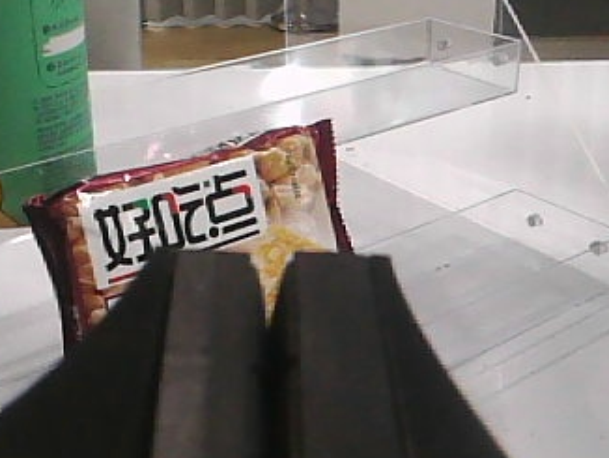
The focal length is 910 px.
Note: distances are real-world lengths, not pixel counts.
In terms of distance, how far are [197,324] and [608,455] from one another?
349 millimetres

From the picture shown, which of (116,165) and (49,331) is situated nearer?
(116,165)

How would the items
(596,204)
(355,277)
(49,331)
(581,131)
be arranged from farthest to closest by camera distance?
(581,131) > (596,204) > (49,331) > (355,277)

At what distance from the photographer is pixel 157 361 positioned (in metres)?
0.090

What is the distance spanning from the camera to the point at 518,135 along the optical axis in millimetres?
747

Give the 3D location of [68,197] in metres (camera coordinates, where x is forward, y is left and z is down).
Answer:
(0.346, 0.089, -0.012)

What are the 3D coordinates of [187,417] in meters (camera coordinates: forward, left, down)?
(0.083, 0.010, 0.016)

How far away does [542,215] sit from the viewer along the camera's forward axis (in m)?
0.612

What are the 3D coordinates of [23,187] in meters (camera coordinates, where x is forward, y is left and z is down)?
(0.369, 0.114, -0.017)

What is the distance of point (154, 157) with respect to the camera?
39.2cm

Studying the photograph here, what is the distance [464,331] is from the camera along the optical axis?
492mm

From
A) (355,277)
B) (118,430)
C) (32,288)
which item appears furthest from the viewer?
(32,288)

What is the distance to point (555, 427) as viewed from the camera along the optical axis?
425 millimetres

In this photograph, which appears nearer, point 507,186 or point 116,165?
point 116,165

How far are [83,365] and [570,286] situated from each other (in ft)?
1.566

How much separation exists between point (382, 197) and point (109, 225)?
0.318 m

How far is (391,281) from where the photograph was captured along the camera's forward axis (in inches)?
4.34

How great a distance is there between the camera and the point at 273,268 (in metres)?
0.396

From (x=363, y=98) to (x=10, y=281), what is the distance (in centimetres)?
23.8

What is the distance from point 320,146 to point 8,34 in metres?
0.144

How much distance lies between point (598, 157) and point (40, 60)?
1.555ft

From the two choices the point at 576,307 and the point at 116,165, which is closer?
the point at 116,165

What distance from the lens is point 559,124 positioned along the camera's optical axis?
76.7cm
